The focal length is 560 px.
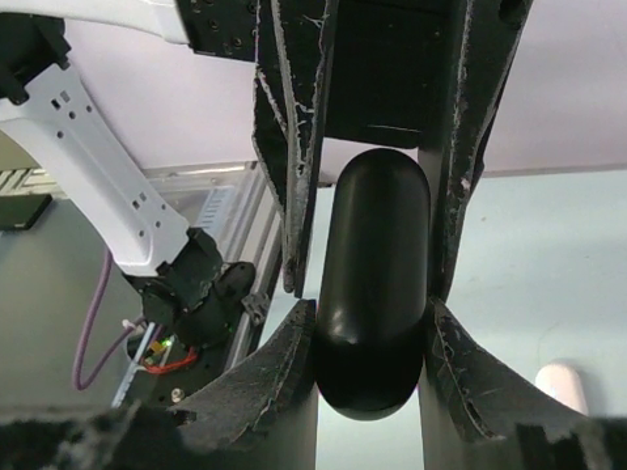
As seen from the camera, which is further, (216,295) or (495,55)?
(216,295)

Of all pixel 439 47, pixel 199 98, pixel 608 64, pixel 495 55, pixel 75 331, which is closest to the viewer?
pixel 495 55

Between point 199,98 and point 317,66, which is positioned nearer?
point 317,66

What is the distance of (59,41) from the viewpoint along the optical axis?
444 mm

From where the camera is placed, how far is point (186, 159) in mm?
925

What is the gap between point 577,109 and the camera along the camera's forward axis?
27.52 inches

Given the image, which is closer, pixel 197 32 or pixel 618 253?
pixel 197 32

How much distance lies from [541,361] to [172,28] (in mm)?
439

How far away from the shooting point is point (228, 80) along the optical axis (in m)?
0.790

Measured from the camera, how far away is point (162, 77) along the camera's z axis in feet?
2.664

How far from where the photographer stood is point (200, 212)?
2.733 feet

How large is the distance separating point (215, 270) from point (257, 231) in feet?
0.603

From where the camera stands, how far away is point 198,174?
904 mm

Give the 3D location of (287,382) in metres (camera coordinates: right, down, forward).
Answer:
(-0.004, 0.023, 0.089)

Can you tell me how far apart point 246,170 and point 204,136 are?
8.2 cm

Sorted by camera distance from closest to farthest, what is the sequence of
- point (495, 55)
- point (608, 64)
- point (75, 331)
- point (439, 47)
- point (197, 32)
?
point (495, 55), point (439, 47), point (197, 32), point (608, 64), point (75, 331)

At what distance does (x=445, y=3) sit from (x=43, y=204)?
0.904 meters

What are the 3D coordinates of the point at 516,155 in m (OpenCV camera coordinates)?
(0.287, -0.113, 0.772)

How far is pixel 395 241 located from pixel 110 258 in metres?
0.483

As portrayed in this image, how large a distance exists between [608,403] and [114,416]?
21.52 inches

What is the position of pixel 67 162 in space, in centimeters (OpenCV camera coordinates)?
(-19.4, -5.7, 46.9)

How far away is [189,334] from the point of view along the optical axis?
619mm

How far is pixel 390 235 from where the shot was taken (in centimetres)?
12.3
